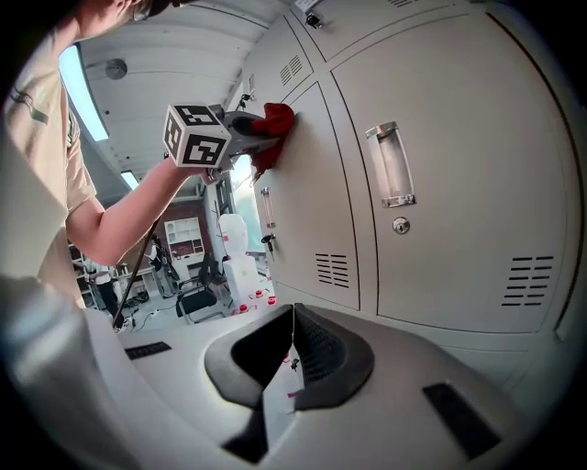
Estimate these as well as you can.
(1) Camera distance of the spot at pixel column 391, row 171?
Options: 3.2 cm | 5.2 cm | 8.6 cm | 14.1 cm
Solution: 14.1 cm
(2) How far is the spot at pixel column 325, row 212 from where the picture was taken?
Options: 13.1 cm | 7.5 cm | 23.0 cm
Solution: 23.0 cm
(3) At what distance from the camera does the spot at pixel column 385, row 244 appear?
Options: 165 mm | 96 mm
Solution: 165 mm
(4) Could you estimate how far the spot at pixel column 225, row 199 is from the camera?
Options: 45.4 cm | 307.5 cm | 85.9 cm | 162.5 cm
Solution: 307.5 cm
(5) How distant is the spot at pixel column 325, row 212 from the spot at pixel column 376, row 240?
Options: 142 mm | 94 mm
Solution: 94 mm
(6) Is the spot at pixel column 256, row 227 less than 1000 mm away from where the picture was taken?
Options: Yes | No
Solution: No
